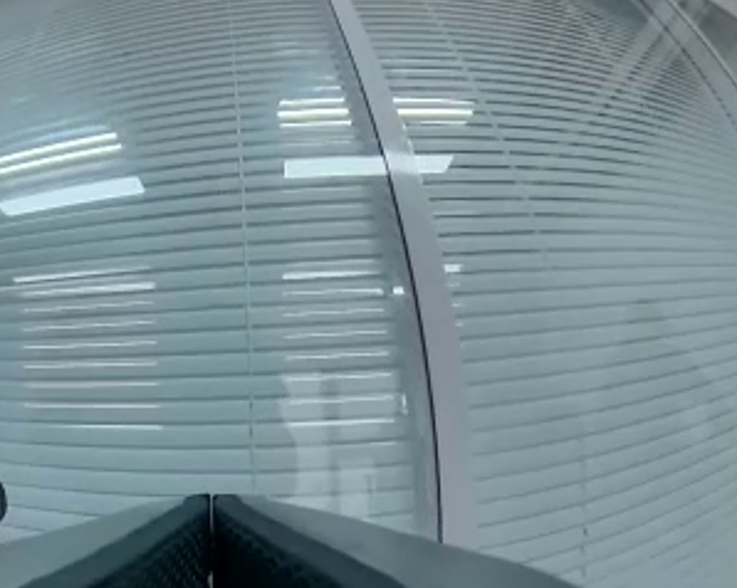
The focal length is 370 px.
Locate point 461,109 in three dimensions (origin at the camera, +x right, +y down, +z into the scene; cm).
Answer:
(12.2, -21.6, 45.4)

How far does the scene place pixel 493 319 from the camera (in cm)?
36.9

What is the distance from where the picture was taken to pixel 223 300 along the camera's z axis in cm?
32.0

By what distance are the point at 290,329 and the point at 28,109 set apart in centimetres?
48.1

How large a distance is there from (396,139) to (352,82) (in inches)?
4.01

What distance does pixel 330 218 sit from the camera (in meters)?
0.37

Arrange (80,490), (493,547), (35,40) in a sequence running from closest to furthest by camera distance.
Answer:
(80,490), (493,547), (35,40)

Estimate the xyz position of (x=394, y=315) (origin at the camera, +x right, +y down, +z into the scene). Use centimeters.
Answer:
(2.3, 1.9, 35.0)

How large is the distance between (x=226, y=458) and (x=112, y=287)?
0.644 feet

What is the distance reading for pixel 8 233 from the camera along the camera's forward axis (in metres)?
0.28

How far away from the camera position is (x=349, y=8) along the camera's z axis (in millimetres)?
494

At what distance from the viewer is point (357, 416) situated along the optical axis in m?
0.32

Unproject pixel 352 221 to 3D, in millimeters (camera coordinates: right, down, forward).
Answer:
(-14, -71, 372)

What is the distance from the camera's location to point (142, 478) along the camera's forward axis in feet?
0.83

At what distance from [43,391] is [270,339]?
226 mm

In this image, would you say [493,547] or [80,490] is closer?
[80,490]

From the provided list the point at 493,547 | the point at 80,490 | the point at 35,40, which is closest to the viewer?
the point at 80,490

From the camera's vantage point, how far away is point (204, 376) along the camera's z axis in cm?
29.4

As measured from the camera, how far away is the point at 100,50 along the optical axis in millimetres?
395

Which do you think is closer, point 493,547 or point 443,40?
point 493,547

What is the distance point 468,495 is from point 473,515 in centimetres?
1.8

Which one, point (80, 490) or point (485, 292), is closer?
point (80, 490)

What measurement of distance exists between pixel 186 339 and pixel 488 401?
10.74 inches
